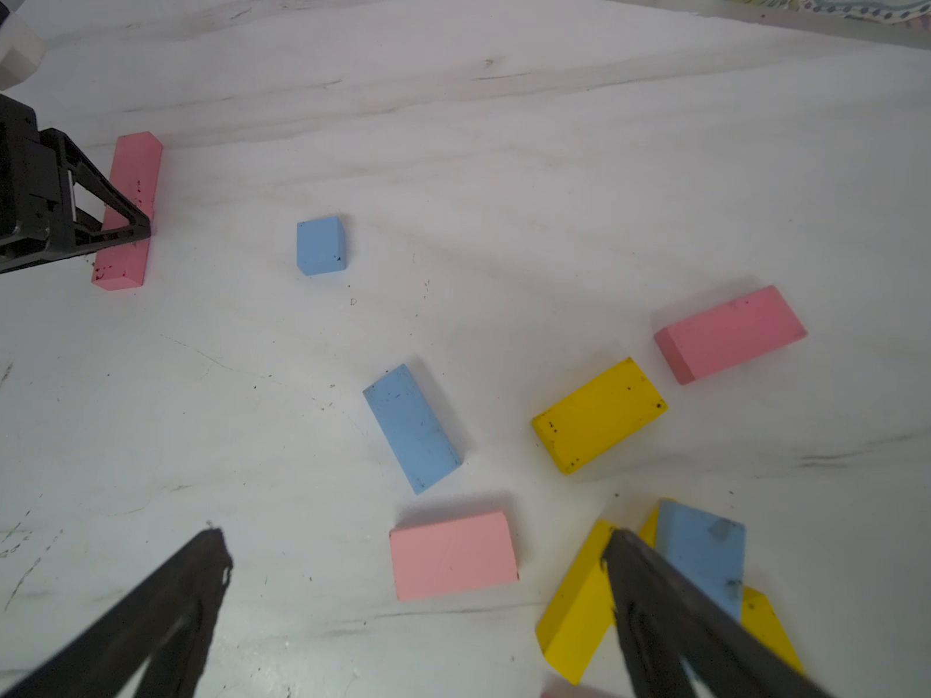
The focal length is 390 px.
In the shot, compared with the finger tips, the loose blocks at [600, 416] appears higher.
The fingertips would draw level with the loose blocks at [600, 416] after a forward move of 4 in.
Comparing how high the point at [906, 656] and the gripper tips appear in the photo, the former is lower.
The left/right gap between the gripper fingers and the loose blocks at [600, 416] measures 4 in to the right.
